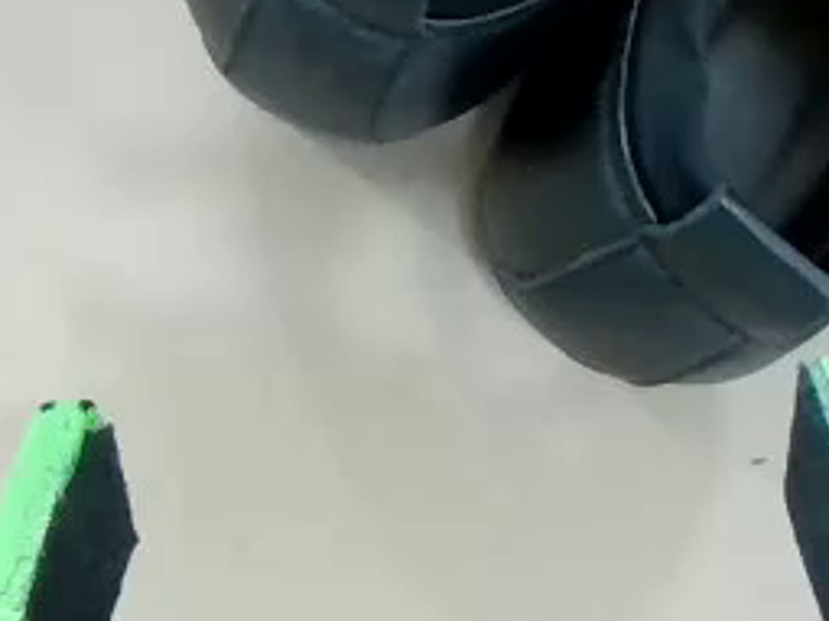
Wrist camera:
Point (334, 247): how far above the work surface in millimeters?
0 mm
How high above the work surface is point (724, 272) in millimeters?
92 mm
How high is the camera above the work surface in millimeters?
248 mm
